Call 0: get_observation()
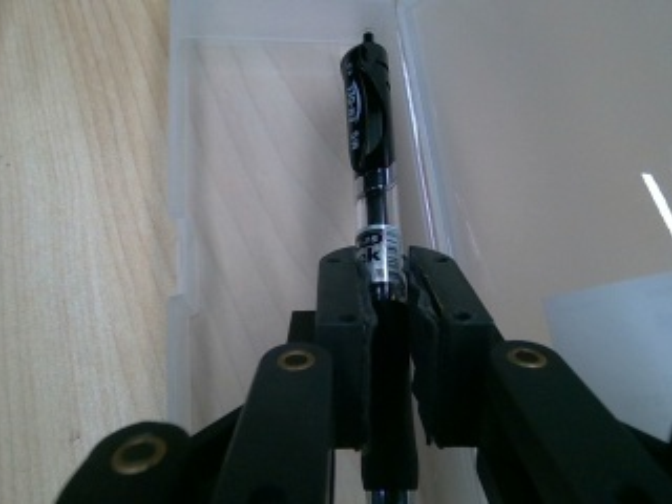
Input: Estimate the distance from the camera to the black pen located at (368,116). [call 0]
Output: 9.7 centimeters.
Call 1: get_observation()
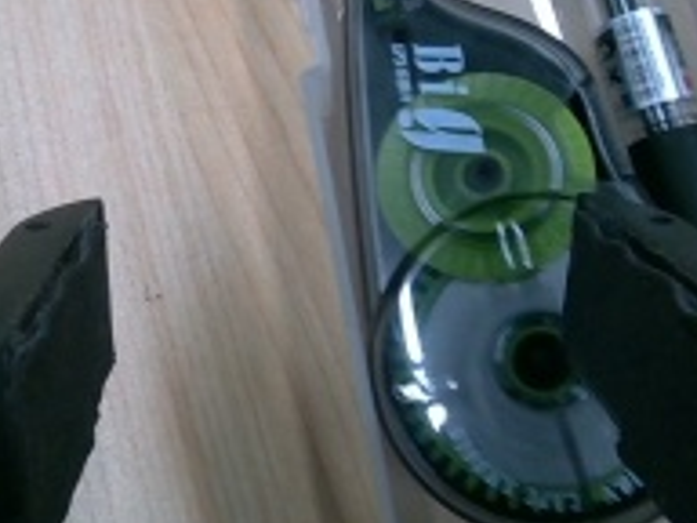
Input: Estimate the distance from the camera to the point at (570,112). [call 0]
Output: 17.4 centimeters.
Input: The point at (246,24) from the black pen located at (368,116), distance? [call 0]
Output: 9.3 centimeters.
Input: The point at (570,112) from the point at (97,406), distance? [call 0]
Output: 18.8 centimeters.
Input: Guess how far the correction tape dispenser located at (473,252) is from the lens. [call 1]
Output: 11.9 centimeters.
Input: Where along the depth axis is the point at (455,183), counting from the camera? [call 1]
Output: 12.0 centimeters.
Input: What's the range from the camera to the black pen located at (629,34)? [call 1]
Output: 12.9 centimeters.
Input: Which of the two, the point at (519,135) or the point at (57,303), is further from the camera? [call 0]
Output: The point at (519,135).
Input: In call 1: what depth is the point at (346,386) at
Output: 12.9 centimeters.
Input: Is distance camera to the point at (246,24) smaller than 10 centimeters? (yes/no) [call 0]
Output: No.
